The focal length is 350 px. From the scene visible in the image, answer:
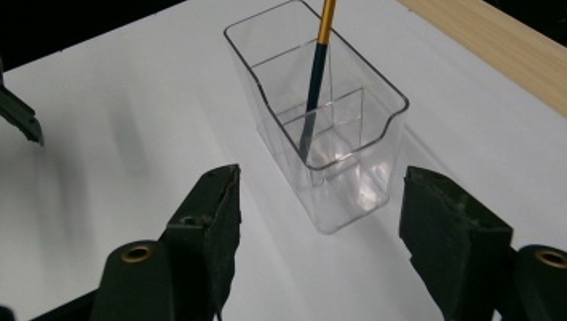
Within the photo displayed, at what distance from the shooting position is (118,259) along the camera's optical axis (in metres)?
0.067

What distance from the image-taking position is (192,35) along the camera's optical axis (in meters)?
0.419

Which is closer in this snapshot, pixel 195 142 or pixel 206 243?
pixel 206 243

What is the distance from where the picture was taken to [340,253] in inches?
9.57

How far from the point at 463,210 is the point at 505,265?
0.043ft

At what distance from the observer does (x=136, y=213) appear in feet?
0.950

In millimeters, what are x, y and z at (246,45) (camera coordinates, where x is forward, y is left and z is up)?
(250, 26, 83)

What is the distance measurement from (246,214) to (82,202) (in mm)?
152

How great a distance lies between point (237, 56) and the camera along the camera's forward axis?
0.227 meters

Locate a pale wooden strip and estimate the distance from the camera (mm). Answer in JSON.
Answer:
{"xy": [508, 51], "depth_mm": 371}

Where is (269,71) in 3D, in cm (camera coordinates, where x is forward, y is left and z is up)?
(23.0, 0.9, 5.9)

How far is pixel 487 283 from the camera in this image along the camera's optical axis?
0.070 metres

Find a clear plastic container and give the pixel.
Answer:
(325, 123)

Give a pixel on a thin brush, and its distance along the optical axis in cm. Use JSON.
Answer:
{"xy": [317, 69], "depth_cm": 22.9}

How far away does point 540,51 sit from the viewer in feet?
1.195

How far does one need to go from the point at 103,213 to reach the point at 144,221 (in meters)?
0.041

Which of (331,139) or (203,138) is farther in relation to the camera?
(203,138)

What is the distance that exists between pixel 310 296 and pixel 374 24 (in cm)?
29.8

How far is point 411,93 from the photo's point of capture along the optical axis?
0.320 metres

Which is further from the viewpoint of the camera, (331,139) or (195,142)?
(195,142)
